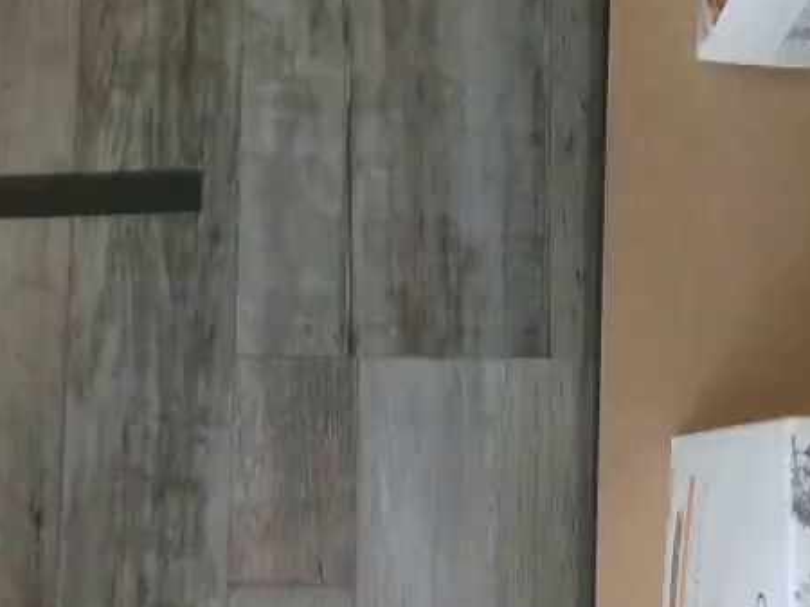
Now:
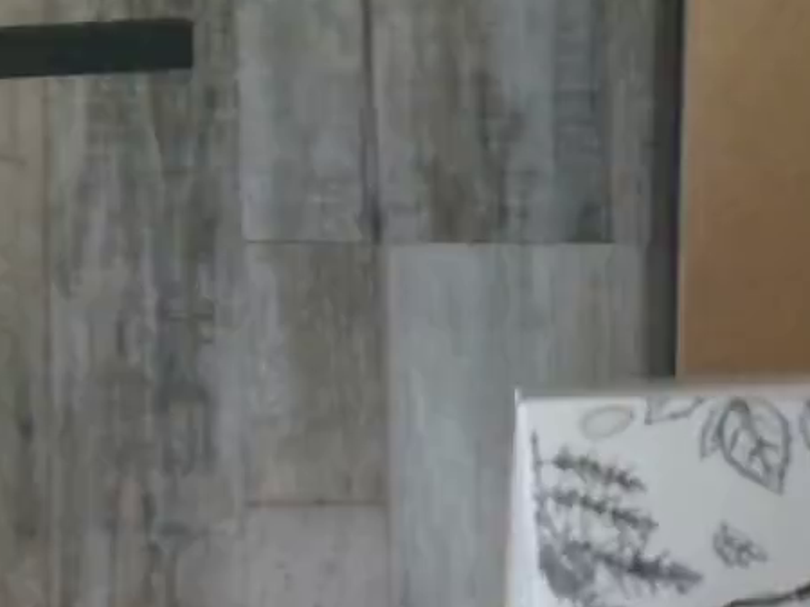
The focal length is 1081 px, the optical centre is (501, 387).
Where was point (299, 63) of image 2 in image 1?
[289, 208]
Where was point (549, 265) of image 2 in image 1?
[498, 376]
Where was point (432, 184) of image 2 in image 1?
[399, 308]
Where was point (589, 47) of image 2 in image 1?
[532, 198]
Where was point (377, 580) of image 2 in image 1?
out of view
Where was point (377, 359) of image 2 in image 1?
[348, 456]
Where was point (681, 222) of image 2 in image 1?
[601, 338]
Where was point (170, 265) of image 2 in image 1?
[172, 375]
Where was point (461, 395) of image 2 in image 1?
[421, 488]
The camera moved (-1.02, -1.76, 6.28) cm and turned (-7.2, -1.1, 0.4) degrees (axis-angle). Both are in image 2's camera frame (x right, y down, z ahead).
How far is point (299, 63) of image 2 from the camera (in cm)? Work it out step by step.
In image 1: (289, 208)
Lens distortion: small
Without the rotation = (289, 208) rotated by (7.2, 1.1, -0.4) degrees = (303, 67)
Disparity in x = 303 - 299 = 4 px, too small to triangulate
Depth by eye ≈ 39.3 cm
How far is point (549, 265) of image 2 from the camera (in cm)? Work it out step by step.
In image 1: (498, 376)
Lens distortion: small
Without the rotation = (498, 376) rotated by (7.2, 1.1, -0.4) degrees = (518, 239)
Disparity in x = 518 - 549 = -31 px
Pixels from centre = 518 - 501 = 17 px
Depth = (focal length * move right - pixels from centre * move ahead) / disparity = (1081 * (-1.02) - 17 * 6.28) / (-31) = (-1102.62 - 106.76) / (-31) = -1209.38 / (-31) = 39.0 cm
